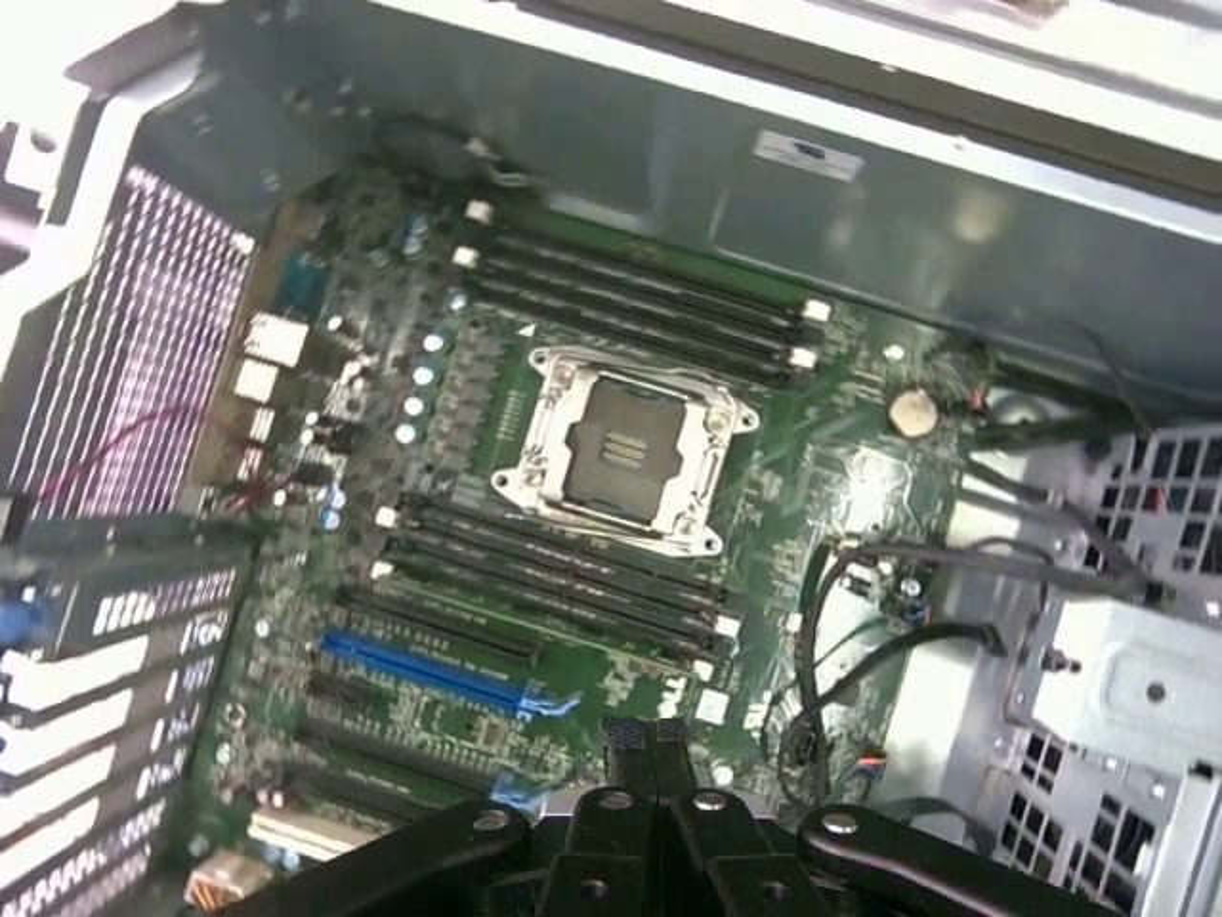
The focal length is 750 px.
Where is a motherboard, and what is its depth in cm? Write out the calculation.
Position in the image: (566, 449)
Edges: (219, 498), (798, 619)
Apparent size = √((798 - 219)² + (619 - 498)²) = 592 px
Real size ≈ 25.3 cm
Depth = focal length × real size / apparent size = 750 × 25.3 / 592 = 32.1 cm
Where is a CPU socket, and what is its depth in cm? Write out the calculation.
Position in the image: (625, 447)
Edges: (532, 423), (717, 477)
Apparent size = √((717 - 532)² + (477 - 423)²) = 193 px
Real size ≈ 8.3 cm
Depth = focal length × real size / apparent size = 750 × 8.3 / 193 = 32.3 cm
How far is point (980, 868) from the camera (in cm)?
9.0
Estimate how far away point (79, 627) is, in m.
0.229
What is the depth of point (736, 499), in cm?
32.4
